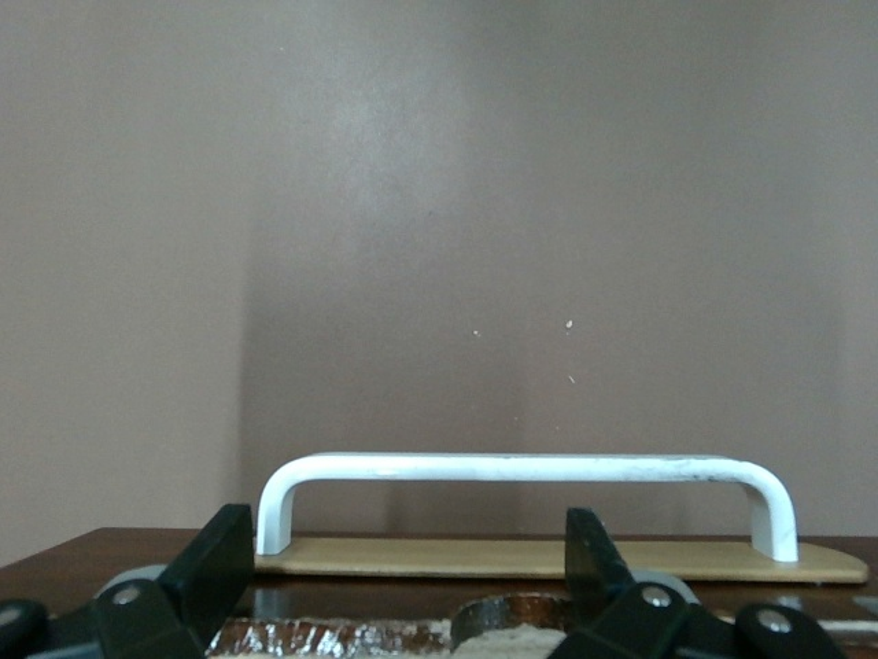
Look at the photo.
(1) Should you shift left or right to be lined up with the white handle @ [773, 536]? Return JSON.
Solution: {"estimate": "right"}
